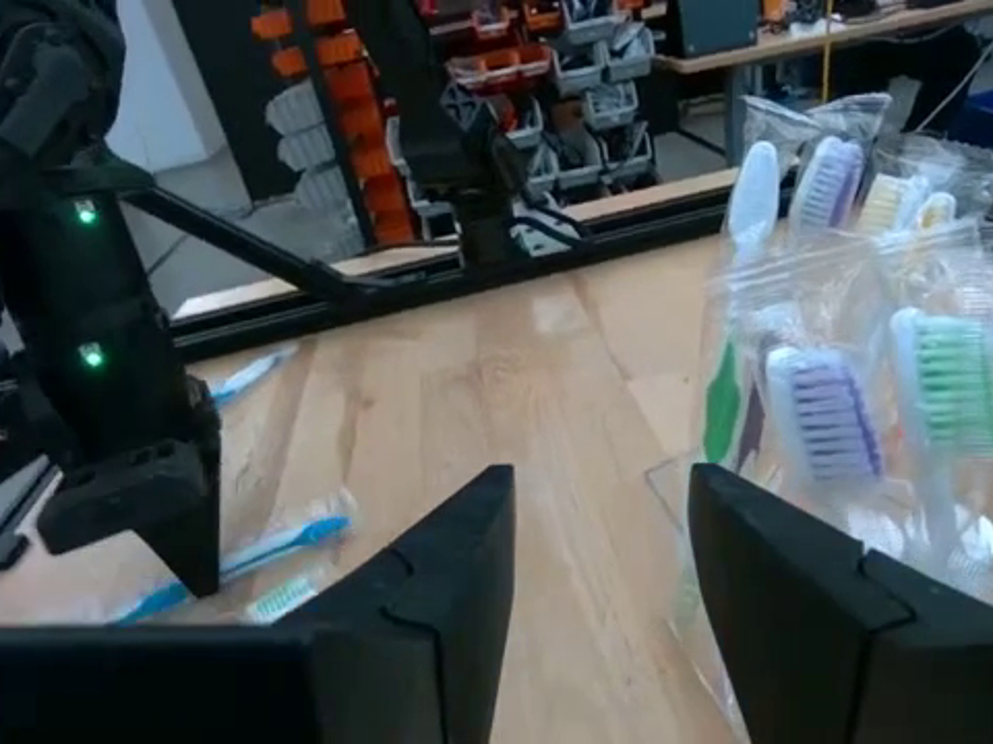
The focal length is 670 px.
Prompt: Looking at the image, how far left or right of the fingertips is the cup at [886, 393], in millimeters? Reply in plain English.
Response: To line the gripper up with the cup at [886, 393], it needs to move 57 millimetres to the right.

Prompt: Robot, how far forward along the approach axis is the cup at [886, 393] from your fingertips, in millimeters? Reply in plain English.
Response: Along the gripper's pointing direction, the cup at [886, 393] lies ahead of the fingertips by 24 millimetres.

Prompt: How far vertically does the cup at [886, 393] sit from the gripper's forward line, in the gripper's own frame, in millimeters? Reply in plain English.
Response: In the end effector frame, the vertical misalignment between the approach axis and the cup at [886, 393] is 7 millimetres up.

